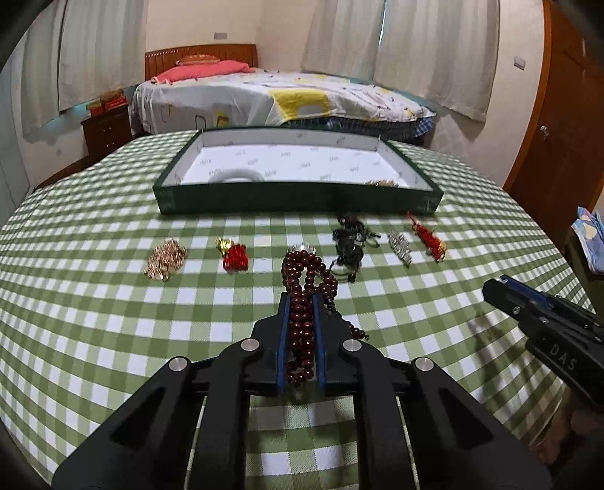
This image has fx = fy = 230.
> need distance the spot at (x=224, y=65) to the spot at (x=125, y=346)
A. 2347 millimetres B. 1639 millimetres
A. 2347 millimetres
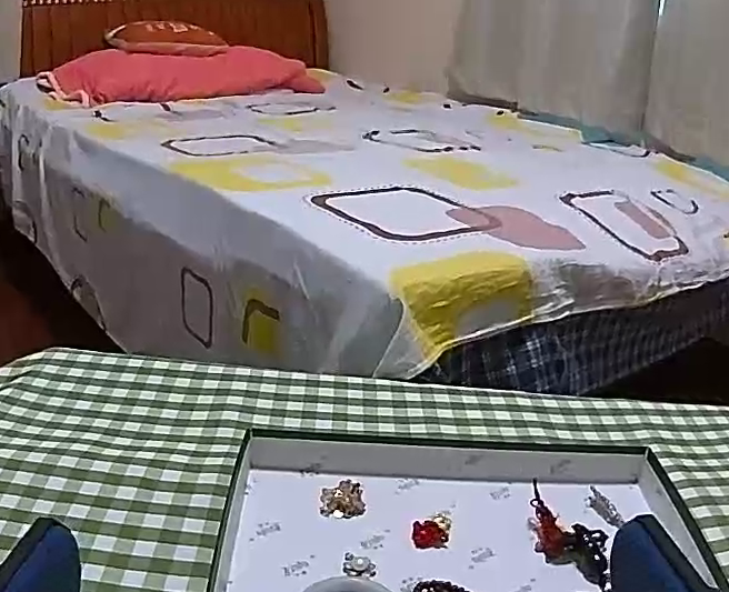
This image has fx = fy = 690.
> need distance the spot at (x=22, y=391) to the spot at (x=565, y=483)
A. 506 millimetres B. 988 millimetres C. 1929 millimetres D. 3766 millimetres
A. 506 millimetres
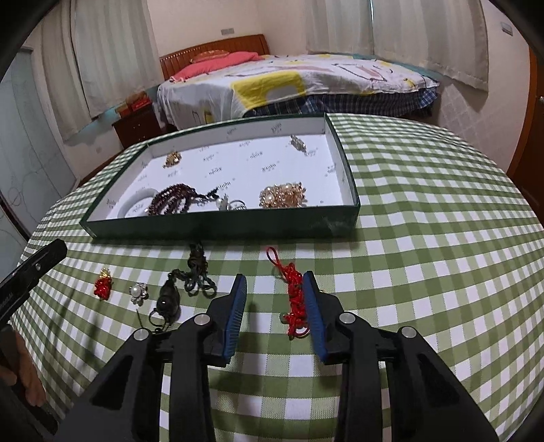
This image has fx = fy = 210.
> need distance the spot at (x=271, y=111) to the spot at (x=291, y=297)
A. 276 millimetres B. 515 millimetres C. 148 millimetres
B. 515 millimetres
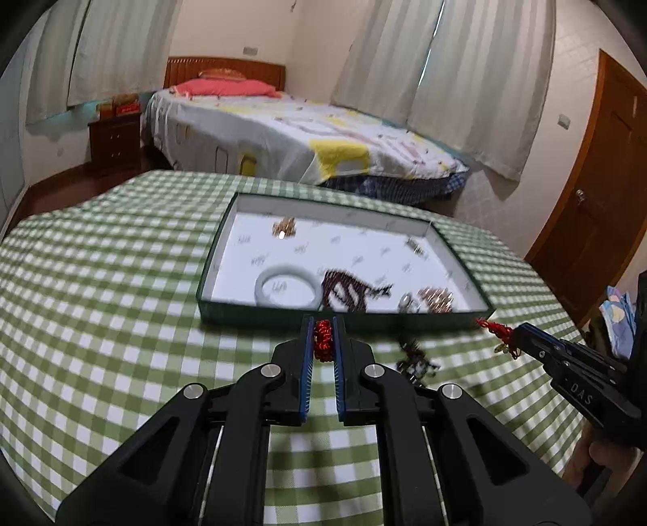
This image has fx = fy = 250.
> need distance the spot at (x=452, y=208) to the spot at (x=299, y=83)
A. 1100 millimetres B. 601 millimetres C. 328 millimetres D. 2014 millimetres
D. 2014 millimetres
